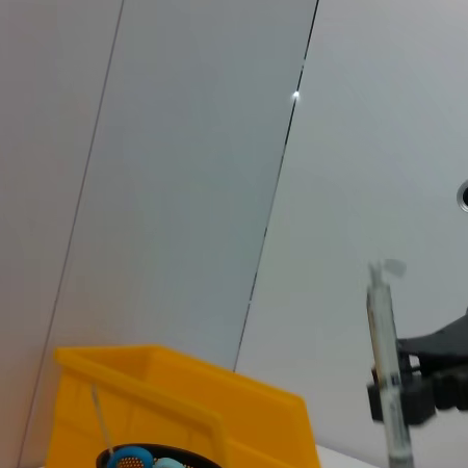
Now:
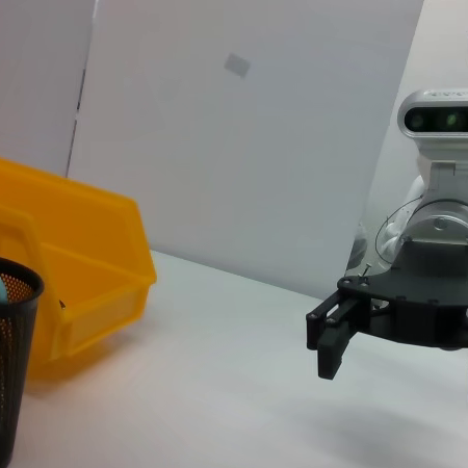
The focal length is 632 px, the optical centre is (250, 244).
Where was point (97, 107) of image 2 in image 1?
[264, 305]
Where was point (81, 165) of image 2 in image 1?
[248, 358]
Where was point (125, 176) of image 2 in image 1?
[288, 368]
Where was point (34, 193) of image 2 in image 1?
[214, 389]
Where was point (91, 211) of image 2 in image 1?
[263, 407]
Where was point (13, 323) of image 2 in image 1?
out of view
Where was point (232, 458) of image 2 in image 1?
out of view
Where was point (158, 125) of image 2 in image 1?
[319, 321]
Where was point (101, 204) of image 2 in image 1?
[273, 401]
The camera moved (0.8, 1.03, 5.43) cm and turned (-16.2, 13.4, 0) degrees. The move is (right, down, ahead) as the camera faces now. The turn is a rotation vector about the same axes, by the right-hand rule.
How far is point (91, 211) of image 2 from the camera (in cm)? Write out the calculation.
Match in image 1: (263, 407)
Lens distortion: small
Corrected for the turn = (263, 407) rotated by (16.2, -13.4, 0) degrees = (114, 226)
Shift in x = 114 - 91 = 23 px
Pixels from centre = 114 - 250 = -136 px
Depth = (focal length * move right - pixels from centre * move ahead) / shift = (632 * 0.8 - (-136) * 5.43) / 23 = (505.6 - (-738.48)) / 23 = 1244.08 / 23 = 54.1 cm
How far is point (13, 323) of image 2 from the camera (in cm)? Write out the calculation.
Match in image 1: out of view, so can't triangulate
Depth by eye: about 32.0 cm
